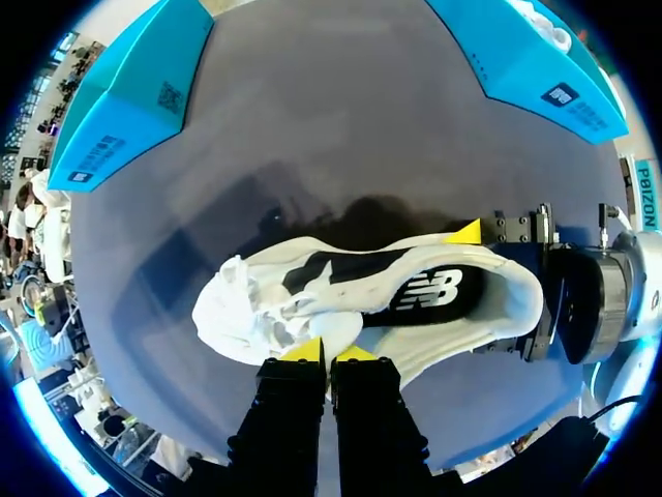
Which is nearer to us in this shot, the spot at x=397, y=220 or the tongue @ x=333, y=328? The tongue @ x=333, y=328.
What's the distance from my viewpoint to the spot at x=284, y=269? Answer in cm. 15.1 cm.
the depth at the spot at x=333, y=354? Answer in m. 0.100 m.
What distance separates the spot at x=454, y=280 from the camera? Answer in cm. 16.1 cm.
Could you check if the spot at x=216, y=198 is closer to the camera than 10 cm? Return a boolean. False
